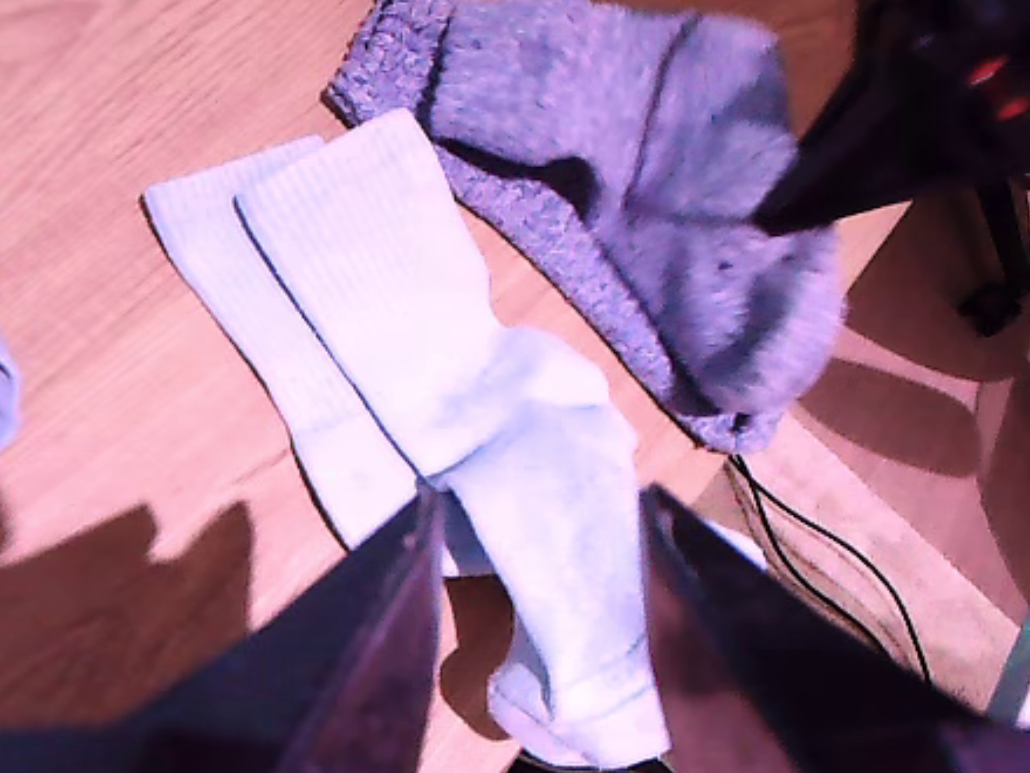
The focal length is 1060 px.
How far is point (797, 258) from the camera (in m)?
0.377
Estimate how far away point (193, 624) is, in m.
0.302
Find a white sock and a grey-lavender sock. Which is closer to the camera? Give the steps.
White sock: pixel (499, 413), depth: about 35.1 cm
Grey-lavender sock: pixel (614, 137), depth: about 40.8 cm
Compare the depths: 35.1 < 40.8
Closer: white sock
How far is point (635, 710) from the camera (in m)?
0.270
